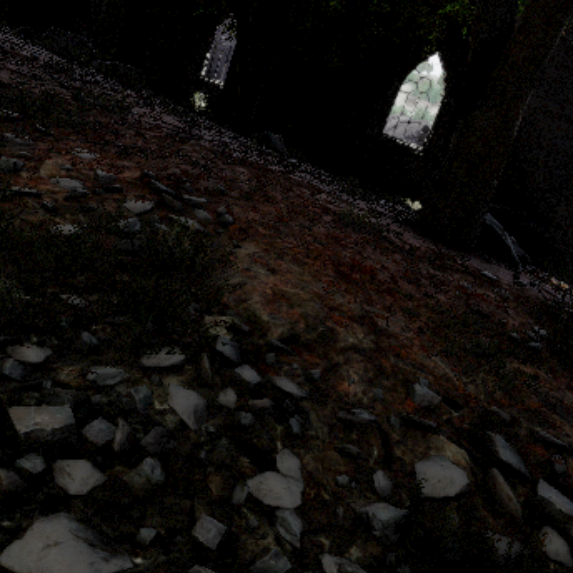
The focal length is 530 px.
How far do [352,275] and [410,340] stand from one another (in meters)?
0.55

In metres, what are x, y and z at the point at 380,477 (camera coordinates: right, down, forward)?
(0.31, 0.63, 1.73)

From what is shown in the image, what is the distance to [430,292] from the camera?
125 inches

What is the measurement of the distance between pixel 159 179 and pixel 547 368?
2.60 meters

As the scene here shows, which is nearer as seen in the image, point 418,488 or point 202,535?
point 202,535

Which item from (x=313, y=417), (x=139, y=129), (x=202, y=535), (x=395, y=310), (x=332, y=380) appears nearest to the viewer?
(x=202, y=535)

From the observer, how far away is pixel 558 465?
6.69 ft

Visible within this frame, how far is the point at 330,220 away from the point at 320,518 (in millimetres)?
2634

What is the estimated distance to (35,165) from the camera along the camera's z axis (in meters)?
3.17

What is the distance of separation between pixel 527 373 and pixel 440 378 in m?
0.55

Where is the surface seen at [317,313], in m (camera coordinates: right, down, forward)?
(0.15, 0.13, 2.56)

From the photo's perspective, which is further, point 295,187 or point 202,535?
point 295,187

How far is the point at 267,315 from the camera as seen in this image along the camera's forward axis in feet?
7.93

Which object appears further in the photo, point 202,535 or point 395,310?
point 395,310

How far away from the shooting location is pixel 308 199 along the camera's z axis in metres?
4.15

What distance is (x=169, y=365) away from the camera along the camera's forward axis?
1894 millimetres

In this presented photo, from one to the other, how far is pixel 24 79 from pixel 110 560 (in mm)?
4627

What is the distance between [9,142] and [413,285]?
2.68 m

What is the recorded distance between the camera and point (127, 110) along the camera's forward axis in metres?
4.79

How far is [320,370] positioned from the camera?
2.17 m

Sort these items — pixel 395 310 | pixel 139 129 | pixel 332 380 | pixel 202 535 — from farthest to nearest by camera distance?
pixel 139 129
pixel 395 310
pixel 332 380
pixel 202 535

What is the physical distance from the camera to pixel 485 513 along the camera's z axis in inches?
68.8

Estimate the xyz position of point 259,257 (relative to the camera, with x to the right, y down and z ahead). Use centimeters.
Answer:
(-14, -15, 280)
